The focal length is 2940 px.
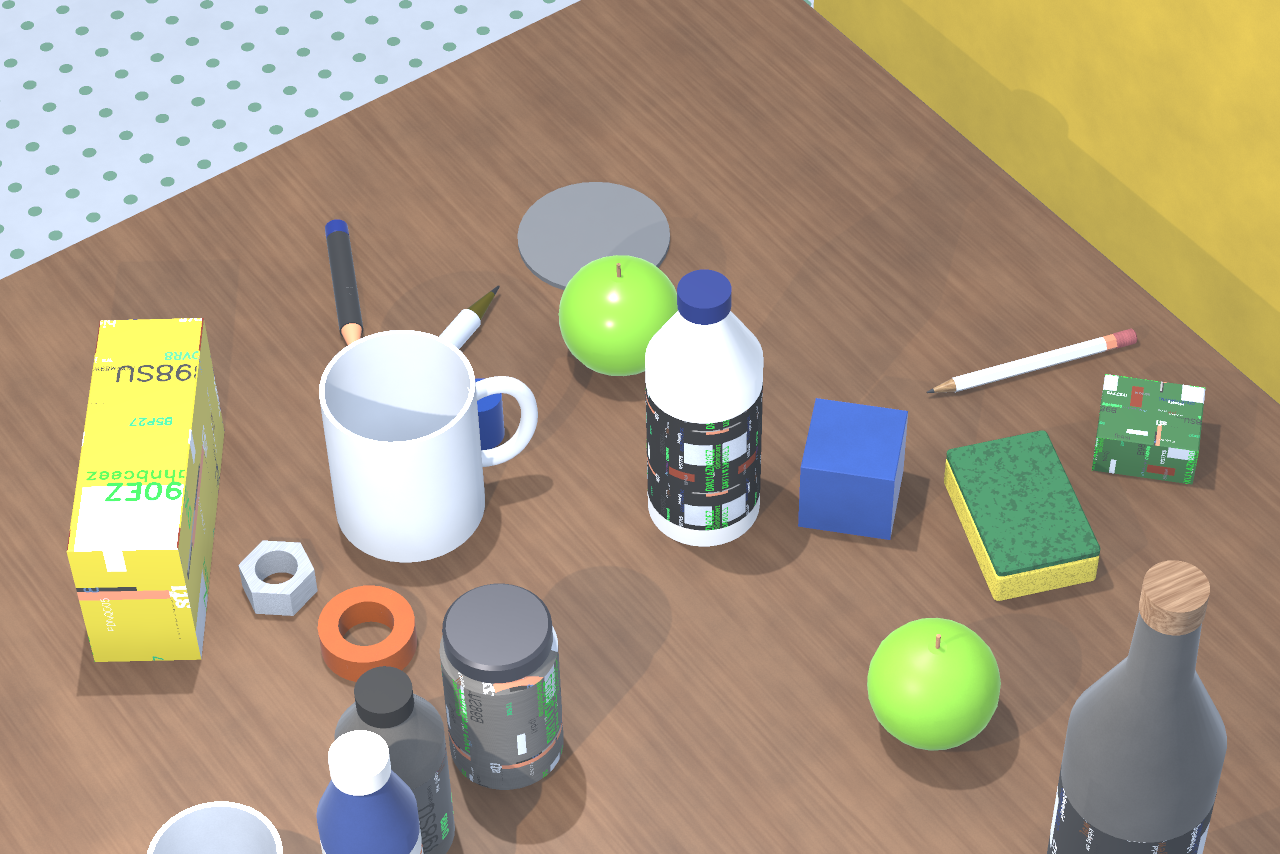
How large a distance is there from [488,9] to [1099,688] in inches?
84.19

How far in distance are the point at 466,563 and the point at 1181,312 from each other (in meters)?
0.580

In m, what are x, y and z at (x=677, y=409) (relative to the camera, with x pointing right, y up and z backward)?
(0.021, 0.010, -1.649)

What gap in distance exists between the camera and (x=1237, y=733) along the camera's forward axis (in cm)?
164.0

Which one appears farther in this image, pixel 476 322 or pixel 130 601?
pixel 476 322

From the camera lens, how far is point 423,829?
5.120 ft

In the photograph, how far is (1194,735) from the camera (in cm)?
138.0

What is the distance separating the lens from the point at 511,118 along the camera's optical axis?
6.500 ft

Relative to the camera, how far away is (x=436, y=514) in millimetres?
1703

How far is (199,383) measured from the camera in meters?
1.700

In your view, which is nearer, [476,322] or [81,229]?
[476,322]

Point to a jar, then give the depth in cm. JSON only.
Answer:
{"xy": [502, 686], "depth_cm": 154.9}

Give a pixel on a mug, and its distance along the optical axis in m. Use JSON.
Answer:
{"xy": [420, 475], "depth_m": 1.673}

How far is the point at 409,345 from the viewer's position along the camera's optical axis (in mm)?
1715

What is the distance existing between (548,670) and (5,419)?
1.456ft

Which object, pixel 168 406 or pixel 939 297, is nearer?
pixel 168 406

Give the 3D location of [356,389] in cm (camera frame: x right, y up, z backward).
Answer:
(-16.6, 2.2, -172.7)

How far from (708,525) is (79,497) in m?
0.362

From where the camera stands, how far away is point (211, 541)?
173.3 cm
